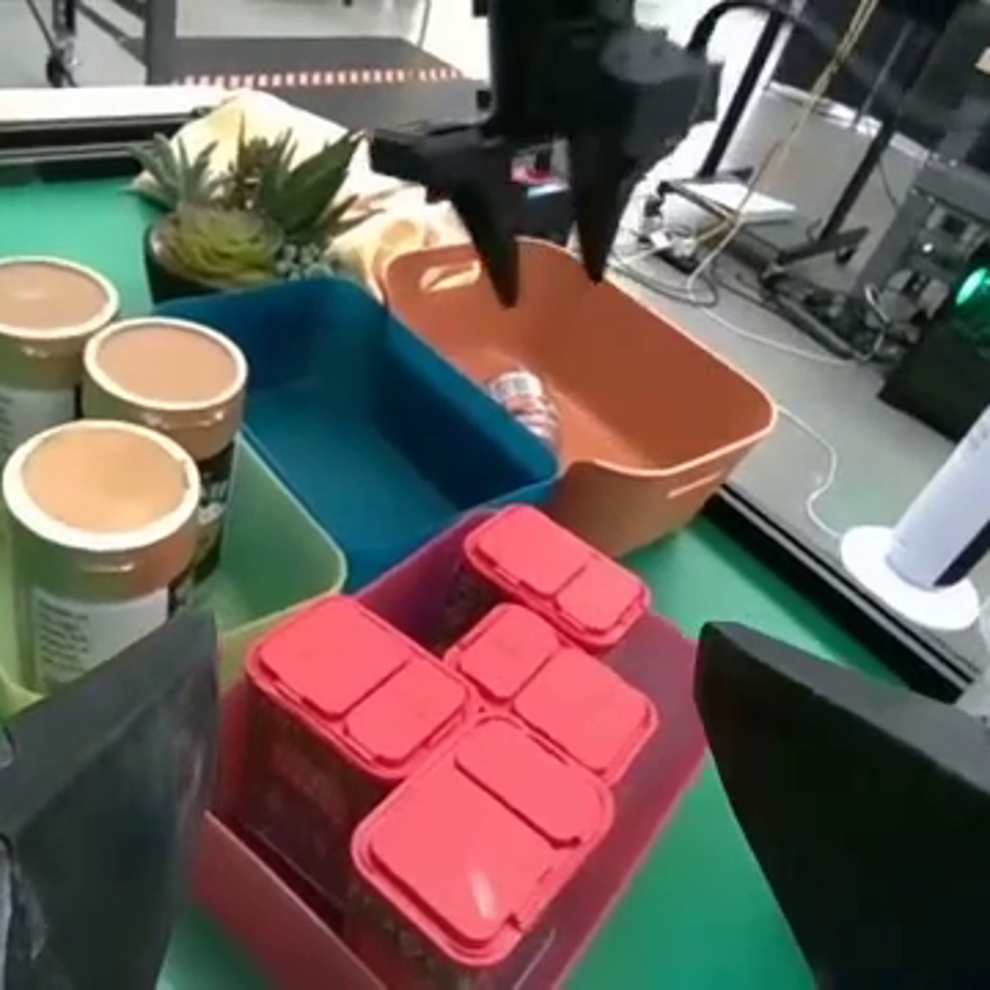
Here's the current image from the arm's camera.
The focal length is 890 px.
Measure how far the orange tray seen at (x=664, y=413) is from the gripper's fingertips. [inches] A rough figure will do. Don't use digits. eighteen inches
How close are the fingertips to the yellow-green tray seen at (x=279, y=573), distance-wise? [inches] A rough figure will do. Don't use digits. eleven inches
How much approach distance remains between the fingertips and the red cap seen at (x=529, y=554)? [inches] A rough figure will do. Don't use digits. eight inches
